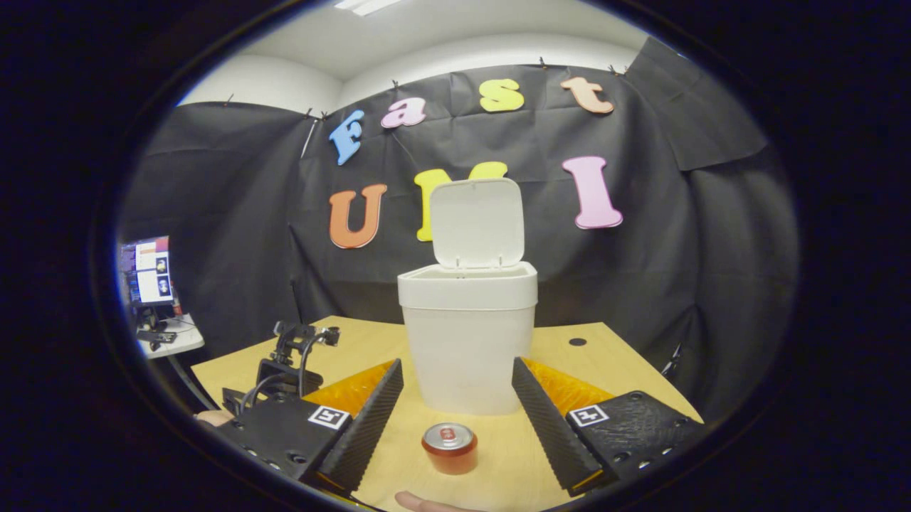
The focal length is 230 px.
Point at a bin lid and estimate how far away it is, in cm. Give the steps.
Location: (475, 205)
Endpoints: (431, 226), (523, 221)
Span in pixels = sqrt((523 - 431)^2 + (226 - 221)^2) = 92 px
Physical span: about 19.2 cm
Distance from the camera = focal length * physical span / span in pixels = 230 * 19.2 / 92 = 48.0 cm
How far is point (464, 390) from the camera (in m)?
0.318
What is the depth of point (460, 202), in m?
0.457
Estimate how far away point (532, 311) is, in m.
0.284
